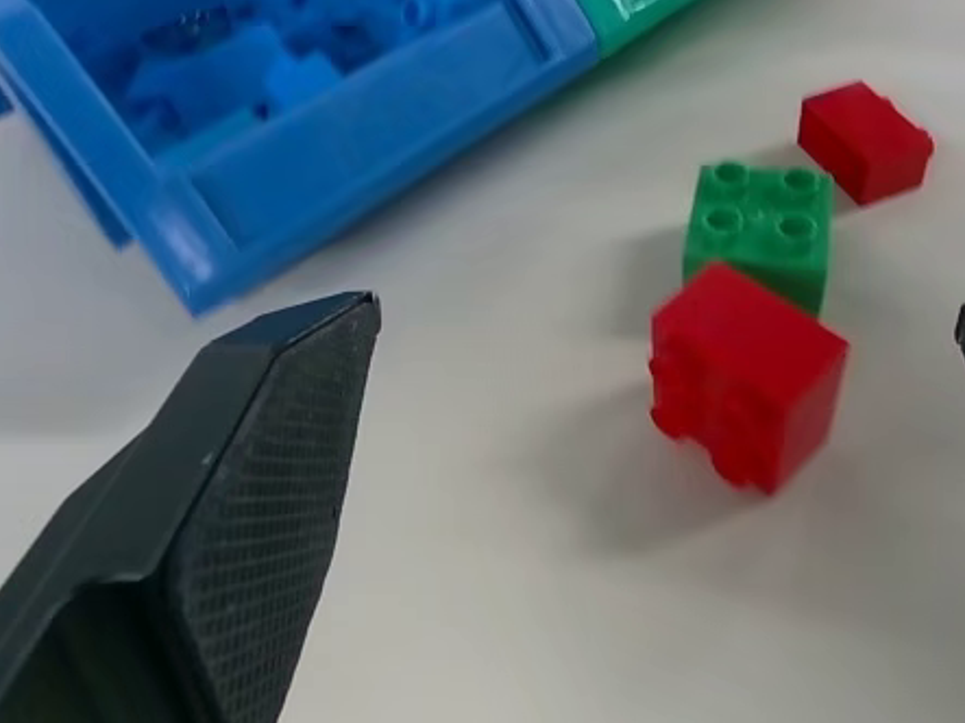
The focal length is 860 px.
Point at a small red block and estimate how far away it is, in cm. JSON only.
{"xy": [748, 369], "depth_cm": 15.9}
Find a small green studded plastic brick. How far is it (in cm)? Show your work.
Pixel: (763, 221)
Edges: (692, 218), (828, 245)
Size in the image = sqrt((828 - 692)^2 + (245 - 218)^2) = 139 px
Physical size ≈ 3.2 cm
Distance from the camera = focal length * physical size / size in the image = 860 * 3.2 / 139 = 19.8 cm
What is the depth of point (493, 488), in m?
0.174
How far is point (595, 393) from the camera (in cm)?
19.1
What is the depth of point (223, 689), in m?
0.063
